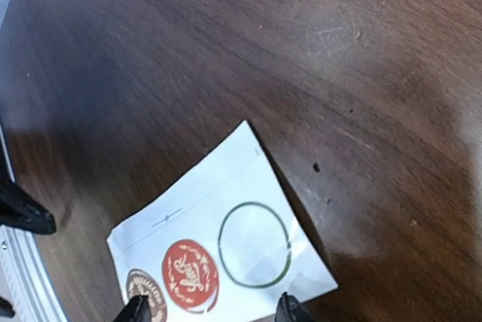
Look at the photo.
Prompt: In the direction the gripper is pointing, would moving 1.1 inches leave the fingertips short of the red seal sticker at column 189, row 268?
Response: Yep.

Prompt: In this shot from the gripper camera, is the red seal sticker misaligned by more than 0.4 inches from the direction the gripper points?
Response: Yep.

